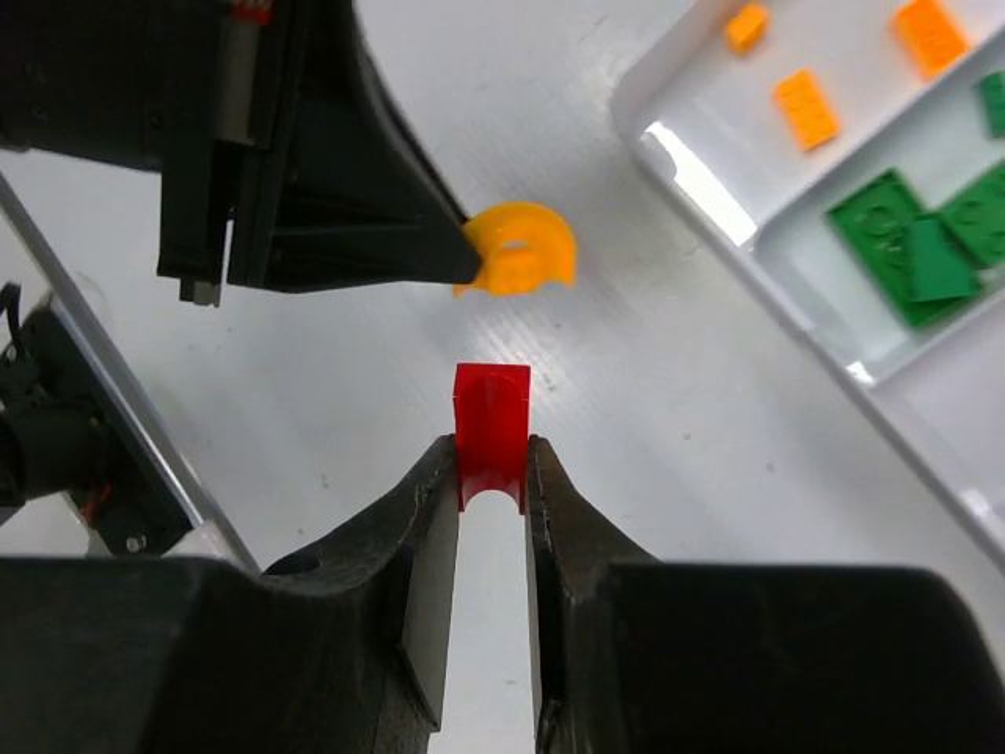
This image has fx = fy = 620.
- Work out how long the small orange brick at (x=814, y=124) is.
- 32 millimetres
- what is distance of the green brick at (x=873, y=219) to the camera
- 265 millimetres
- How far is the small orange brick at (x=814, y=124) from where the picture was taken?
- 271 millimetres
